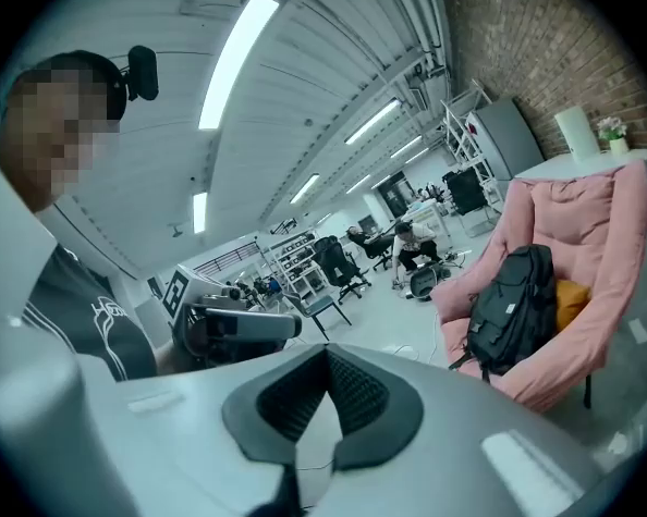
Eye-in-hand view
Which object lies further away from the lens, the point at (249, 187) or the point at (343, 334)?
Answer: The point at (249, 187).
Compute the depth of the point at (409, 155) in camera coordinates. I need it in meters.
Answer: About 4.06 m.
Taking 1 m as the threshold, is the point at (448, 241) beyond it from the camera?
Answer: Yes.
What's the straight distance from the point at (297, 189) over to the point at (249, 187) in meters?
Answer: About 1.29 m.
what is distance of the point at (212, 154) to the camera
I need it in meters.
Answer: About 1.70 m.
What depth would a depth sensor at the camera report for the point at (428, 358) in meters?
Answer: About 0.95 m.
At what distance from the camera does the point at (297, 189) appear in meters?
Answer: About 4.01 m.
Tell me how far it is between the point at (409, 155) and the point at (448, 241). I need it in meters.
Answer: About 3.27 m.
